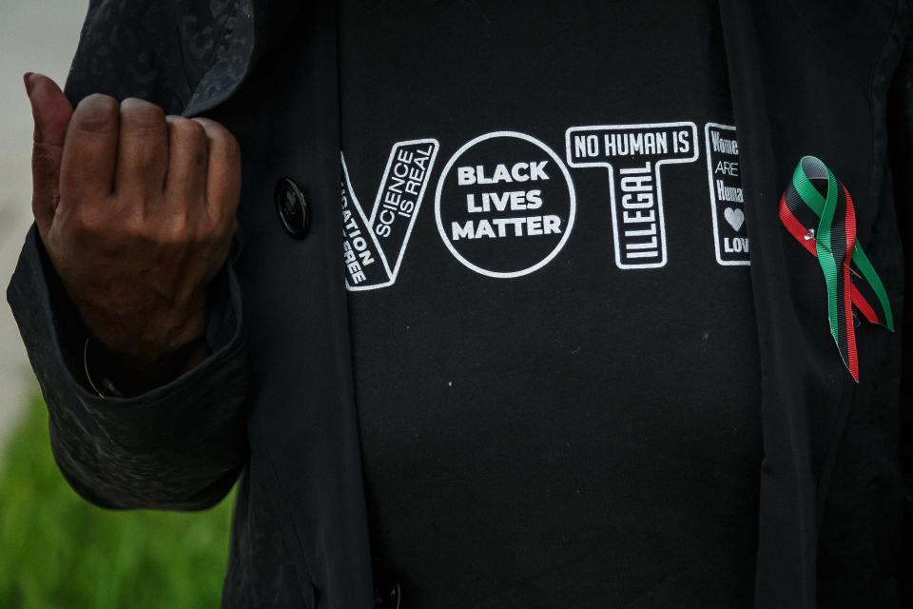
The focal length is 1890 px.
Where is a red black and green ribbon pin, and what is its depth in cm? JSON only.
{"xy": [835, 253], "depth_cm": 82.6}
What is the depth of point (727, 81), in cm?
83.6
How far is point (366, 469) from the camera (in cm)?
81.4
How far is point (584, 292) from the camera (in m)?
0.813
